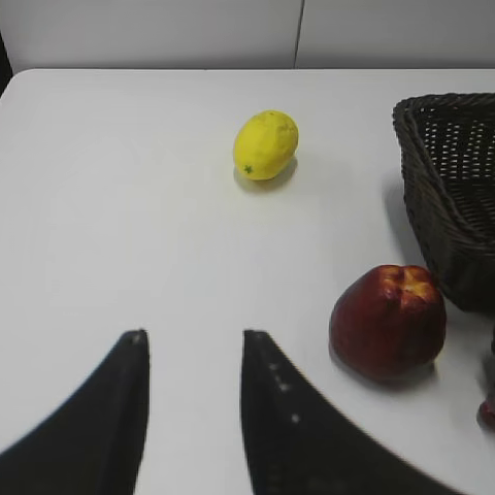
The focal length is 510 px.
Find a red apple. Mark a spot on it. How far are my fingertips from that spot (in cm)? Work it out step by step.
Where the fingertips would meet: pixel (195, 380), depth: about 12.0 cm
Red apple: pixel (389, 322), depth: about 31.7 cm
Ahead = object depth - fingertip depth = 31.7 - 12.0 = 19.7 cm
Right of the fingertips: about 12.5 cm
Down from the fingertips: about 2.2 cm
Total distance = sqrt(ahead^2 + right^2 + down^2) = sqrt(19.7^2 + 12.5^2 + 2.2^2) = 23.4 cm
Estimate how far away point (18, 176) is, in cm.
53.5
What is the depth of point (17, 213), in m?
0.50
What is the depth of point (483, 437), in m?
0.33
